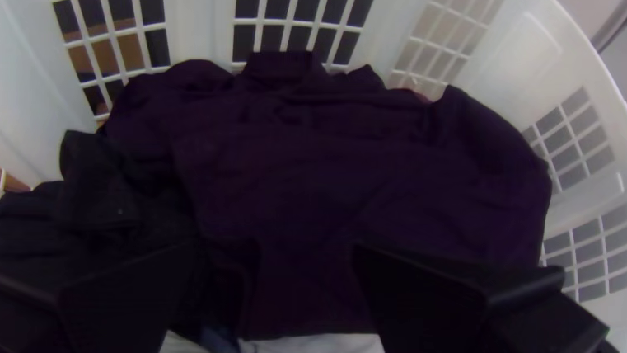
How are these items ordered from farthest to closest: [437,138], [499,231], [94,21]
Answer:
[437,138] > [499,231] > [94,21]

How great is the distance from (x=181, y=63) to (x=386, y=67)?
17.6cm

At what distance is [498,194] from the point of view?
17.1 centimetres

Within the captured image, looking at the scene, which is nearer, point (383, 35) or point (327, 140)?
point (327, 140)

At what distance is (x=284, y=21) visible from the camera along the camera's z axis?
181 mm

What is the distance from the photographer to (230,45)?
18.6 centimetres

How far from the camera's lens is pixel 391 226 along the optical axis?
0.16 metres

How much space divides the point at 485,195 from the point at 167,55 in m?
0.25

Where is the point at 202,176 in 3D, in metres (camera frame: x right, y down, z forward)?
(-0.062, 0.000, 0.150)

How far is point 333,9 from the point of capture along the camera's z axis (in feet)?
0.59

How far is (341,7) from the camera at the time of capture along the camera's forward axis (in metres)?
0.18

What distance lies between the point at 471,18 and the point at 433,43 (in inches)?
1.84

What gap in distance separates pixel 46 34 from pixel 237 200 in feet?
0.56

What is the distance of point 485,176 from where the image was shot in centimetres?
18.0

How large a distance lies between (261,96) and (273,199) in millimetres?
75

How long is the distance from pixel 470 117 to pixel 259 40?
0.16 metres

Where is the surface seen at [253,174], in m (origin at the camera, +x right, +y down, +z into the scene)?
(-0.033, -0.001, 0.155)

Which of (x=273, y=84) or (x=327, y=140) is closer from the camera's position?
(x=327, y=140)

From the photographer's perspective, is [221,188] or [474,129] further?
[474,129]

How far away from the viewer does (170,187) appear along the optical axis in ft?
0.51

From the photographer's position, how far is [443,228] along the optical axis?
16.5cm

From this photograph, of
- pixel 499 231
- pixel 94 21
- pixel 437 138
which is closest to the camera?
pixel 94 21

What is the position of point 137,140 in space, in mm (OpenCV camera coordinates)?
(-111, -23, 155)
